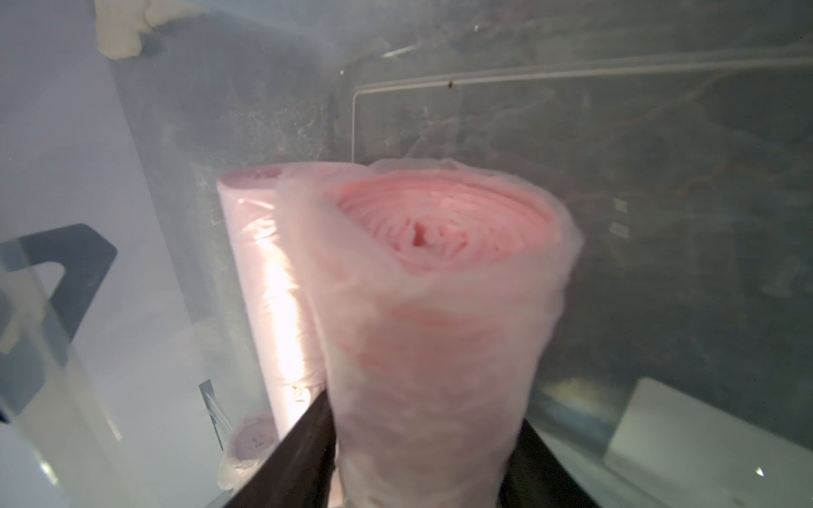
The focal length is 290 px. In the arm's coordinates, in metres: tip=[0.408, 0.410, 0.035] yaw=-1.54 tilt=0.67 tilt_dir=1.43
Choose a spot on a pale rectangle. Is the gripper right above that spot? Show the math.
Pale rectangle: pixel (686, 444)
Going straight down, the gripper lands at: (440, 375)
Gap right in the image ≈ 0.066 m
Gap up in the image ≈ 0.018 m (measured parallel to the ground, though from here the point appears below the landing spot)
Image right, in the arm's axes = (cos(yaw), sin(yaw)) = (cos(-1.54), sin(-1.54)) = (0.031, -1.000)
Image up, in the arm's axes = (-sin(yaw), cos(yaw)) = (1.000, 0.031)
Move = gap right × image right + gap up × image up = 0.066 × (0.031, -1.000) + 0.018 × (1.000, 0.031) = (0.020, -0.065) m
Goal = tip + move = (0.408, 0.410) + (0.020, -0.065) = (0.428, 0.345) m
Distance to move = √(0.020² + (-0.065)²) = 0.068 m
Lined up (within 0.02 m)? 0.068 ≥ 0.02, so no
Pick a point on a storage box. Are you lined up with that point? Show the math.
Storage box: pixel (176, 131)
Going straight down, the gripper lands at: (440, 375)
Gap right in the image ≈ -0.237 m
Gap up in the image ≈ 0.081 m
Image right, in the arm's axes = (cos(yaw), sin(yaw)) = (cos(-1.54), sin(-1.54)) = (0.031, -1.000)
Image up, in the arm's axes = (-sin(yaw), cos(yaw)) = (1.000, 0.031)
Move = gap right × image right + gap up × image up = -0.237 × (0.031, -1.000) + 0.081 × (1.000, 0.031) = (0.074, 0.240) m
Goal = tip + move = (0.408, 0.410) + (0.074, 0.240) = (0.482, 0.650) m
Distance to move = √(0.074² + 0.240²) = 0.251 m
Lined up (within 0.02 m)? 0.251 ≥ 0.02, so no
